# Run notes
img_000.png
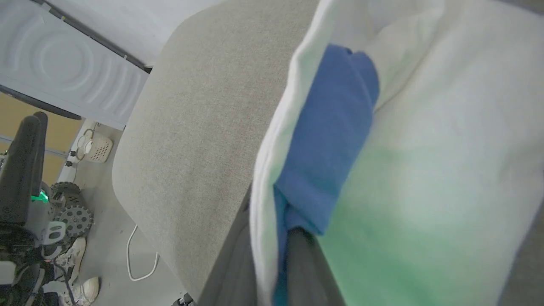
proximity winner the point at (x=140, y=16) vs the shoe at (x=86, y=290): The point at (x=140, y=16)
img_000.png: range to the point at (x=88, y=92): 109.3 cm
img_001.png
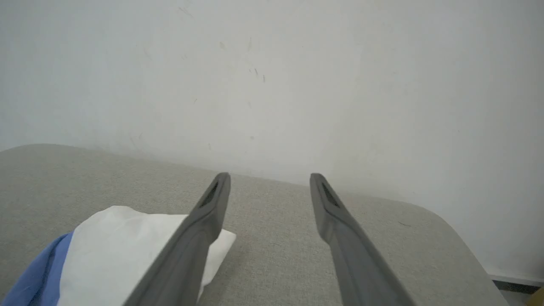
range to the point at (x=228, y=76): 50.8 cm
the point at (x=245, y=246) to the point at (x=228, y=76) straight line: 39.1 cm
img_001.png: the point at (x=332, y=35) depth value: 42.9 cm
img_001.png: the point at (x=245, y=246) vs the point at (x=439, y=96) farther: The point at (x=439, y=96)
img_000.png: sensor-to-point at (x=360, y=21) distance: 20.0 cm
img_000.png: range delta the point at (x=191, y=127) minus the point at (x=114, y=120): -92.1 cm
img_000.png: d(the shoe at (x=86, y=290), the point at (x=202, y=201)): 138.3 cm
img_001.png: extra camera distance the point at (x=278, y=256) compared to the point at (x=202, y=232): 20.1 cm
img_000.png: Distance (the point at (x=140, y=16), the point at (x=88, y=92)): 59.8 cm
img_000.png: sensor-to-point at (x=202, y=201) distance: 23.8 cm
